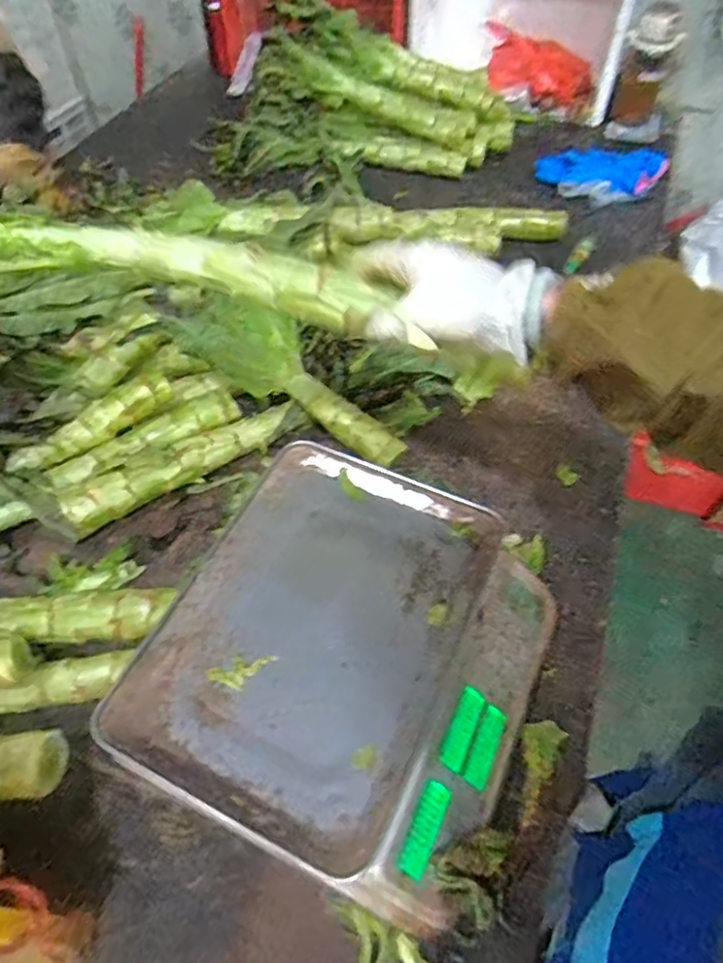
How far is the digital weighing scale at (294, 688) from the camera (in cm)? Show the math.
Edge pixels: (161, 618), (494, 811)
True size ≈ 35.4 cm
Apparent size = sqrt((494 - 161)^2 + (811 - 618)^2) = 385 px
Focal length ≈ 610 px
Distance = focal length * true size / apparent size = 610 * 35.4 / 385 = 56.1 cm
